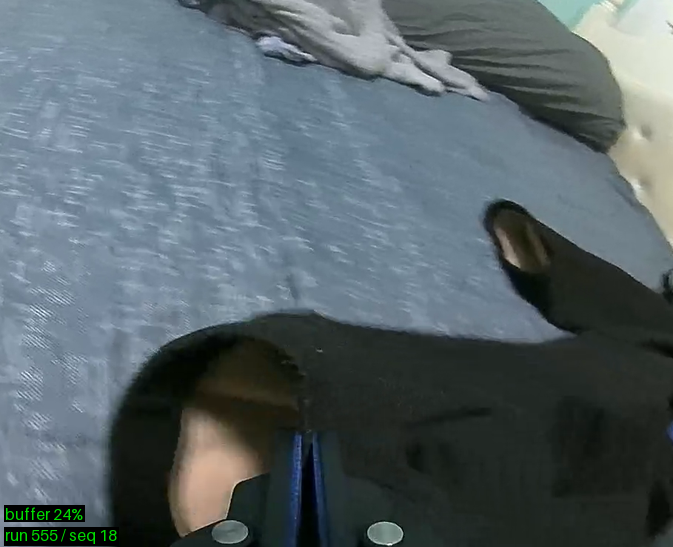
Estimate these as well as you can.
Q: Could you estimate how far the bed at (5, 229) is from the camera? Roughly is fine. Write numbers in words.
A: eighteen centimetres
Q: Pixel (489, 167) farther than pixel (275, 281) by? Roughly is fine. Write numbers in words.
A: thirty-three centimetres
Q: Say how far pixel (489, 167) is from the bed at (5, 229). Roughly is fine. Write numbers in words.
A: fifty-five centimetres
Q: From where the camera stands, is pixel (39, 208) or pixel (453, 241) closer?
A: pixel (39, 208)
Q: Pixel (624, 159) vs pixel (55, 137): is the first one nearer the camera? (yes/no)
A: no
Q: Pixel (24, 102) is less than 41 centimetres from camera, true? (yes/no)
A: yes
